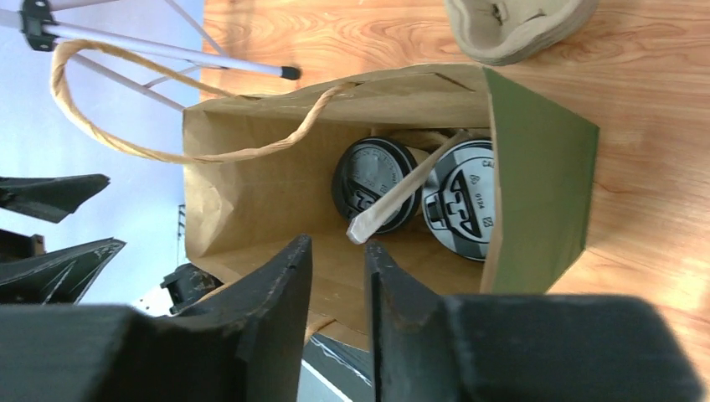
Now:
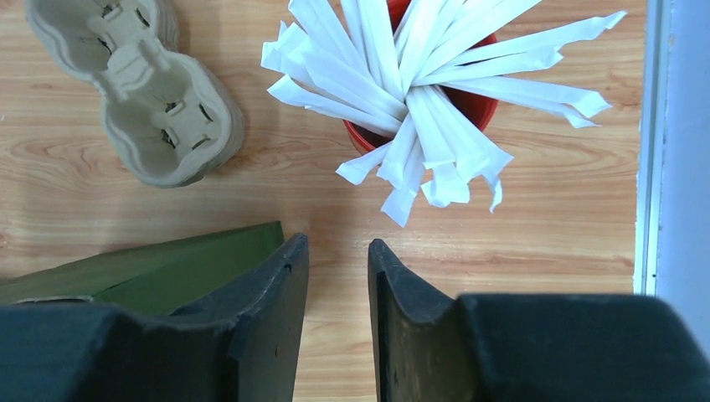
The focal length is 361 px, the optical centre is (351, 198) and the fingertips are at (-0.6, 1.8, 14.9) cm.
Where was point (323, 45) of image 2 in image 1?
out of view
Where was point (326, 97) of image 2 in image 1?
out of view
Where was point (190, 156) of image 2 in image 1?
[523, 27]
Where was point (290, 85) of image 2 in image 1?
out of view
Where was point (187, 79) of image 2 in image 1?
out of view
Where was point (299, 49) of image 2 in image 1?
out of view
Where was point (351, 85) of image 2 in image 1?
out of view
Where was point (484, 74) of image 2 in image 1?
out of view
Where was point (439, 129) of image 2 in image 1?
out of view
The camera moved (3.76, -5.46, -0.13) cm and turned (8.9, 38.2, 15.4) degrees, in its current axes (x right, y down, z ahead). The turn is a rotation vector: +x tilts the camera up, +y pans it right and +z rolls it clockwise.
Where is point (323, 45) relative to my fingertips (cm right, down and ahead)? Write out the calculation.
Same point in image 1: out of view, so can't triangulate
Depth by eye ≈ 18.1 cm
Right of the camera = (x - centre x) * depth / focal length = (323 - 351) * 18.1 / 361 = -1.4 cm
Down from the camera = (y - centre y) * depth / focal length = (45 - 198) * 18.1 / 361 = -7.7 cm
Offset = (right, down, depth) - fingertips = (-1.4, -7.7, 18.1) - (-0.6, 1.8, 14.9) = (-0.8, -9.5, 3.2) cm
Would closing now pinch that exact spot? no
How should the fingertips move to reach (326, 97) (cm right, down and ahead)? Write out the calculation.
Same point in image 1: out of view, so can't triangulate
Depth by eye ≈ 19.0 cm
Right of the camera = (x - centre x) * depth / focal length = (326 - 351) * 19.0 / 361 = -1.3 cm
Down from the camera = (y - centre y) * depth / focal length = (97 - 198) * 19.0 / 361 = -5.3 cm
Offset = (right, down, depth) - fingertips = (-1.3, -5.3, 19.0) - (-0.6, 1.8, 14.9) = (-0.7, -7.1, 4.1) cm
Would closing now pinch that exact spot? no
